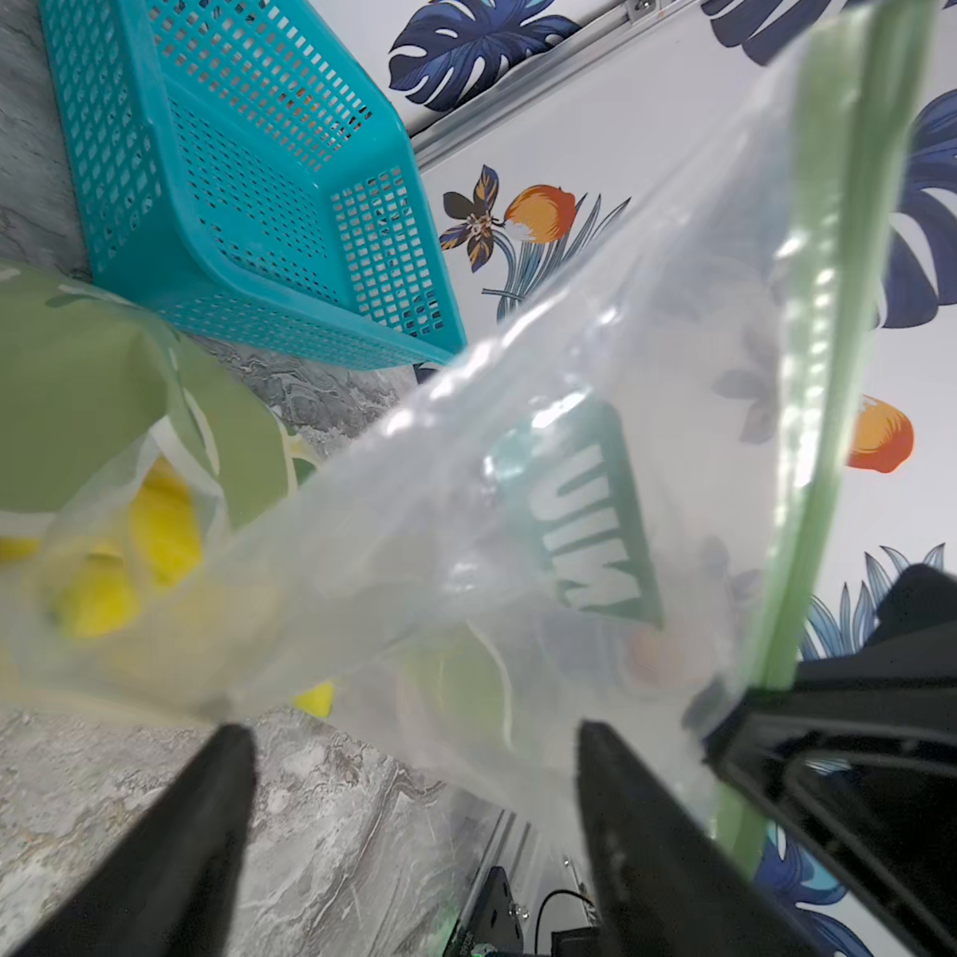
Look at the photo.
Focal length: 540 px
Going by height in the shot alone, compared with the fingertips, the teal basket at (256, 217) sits higher.
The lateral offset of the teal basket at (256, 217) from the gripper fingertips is 13.6cm to the left.
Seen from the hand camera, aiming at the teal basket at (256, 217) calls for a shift up.
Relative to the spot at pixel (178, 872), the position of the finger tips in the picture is higher.
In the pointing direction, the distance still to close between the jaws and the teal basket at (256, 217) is 42.3cm.
